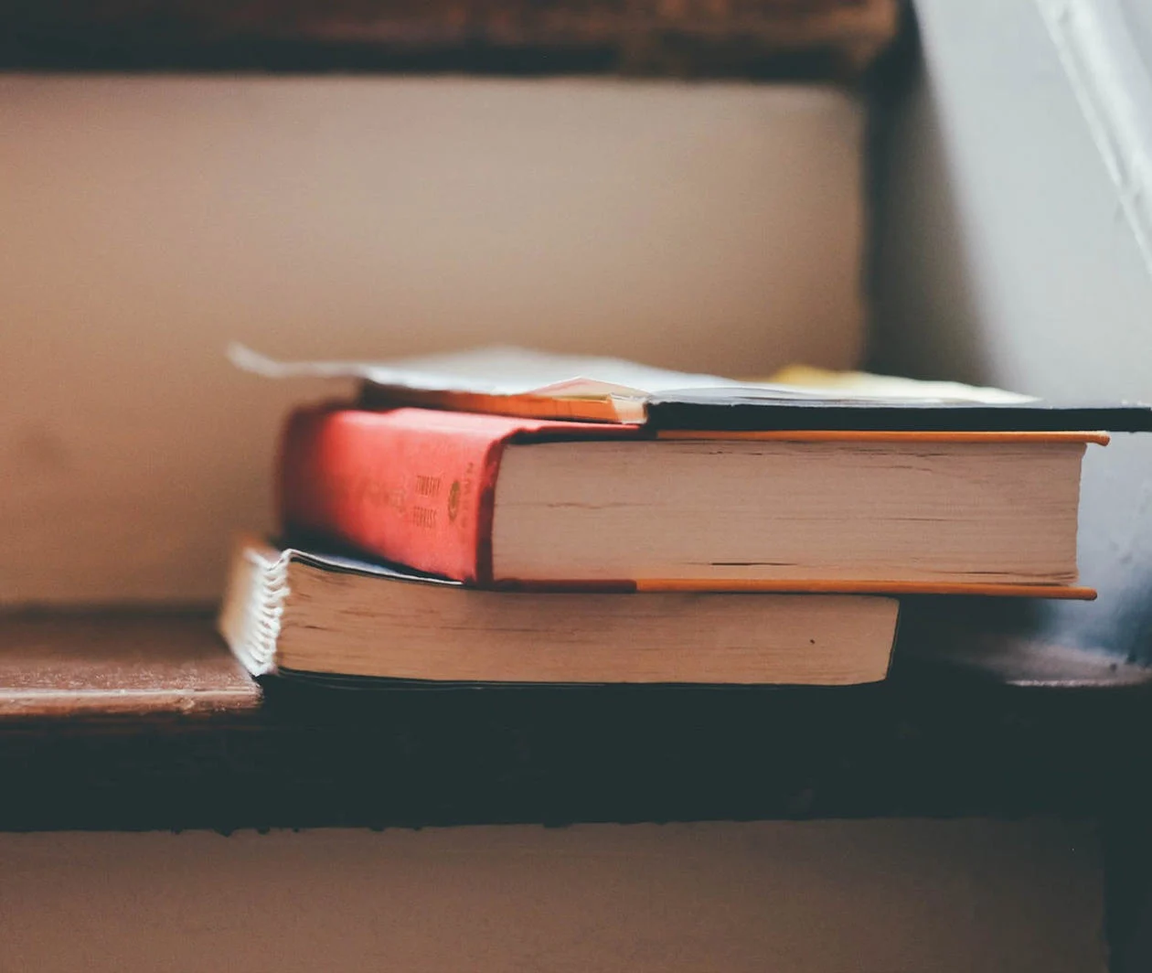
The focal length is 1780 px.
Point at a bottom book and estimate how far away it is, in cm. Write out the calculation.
Position in the image: (537, 629)
Edges: (224, 611), (891, 644)
Apparent size = √((891 - 224)² + (644 - 611)²) = 668 px
Actual size ≈ 16.2 cm
Distance from the camera = focal length · actual size / apparent size = 1780 · 16.2 / 668 = 43.2 cm
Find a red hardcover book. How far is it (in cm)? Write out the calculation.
Position in the image: (689, 505)
Edges: (280, 487), (1075, 522)
Apparent size = √((1075 - 280)² + (522 - 487)²) = 796 px
Actual size ≈ 19.2 cm
Distance from the camera = focal length · actual size / apparent size = 1780 · 19.2 / 796 = 42.9 cm
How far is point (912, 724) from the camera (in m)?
0.441
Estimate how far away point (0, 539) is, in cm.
59.2
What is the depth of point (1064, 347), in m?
0.503
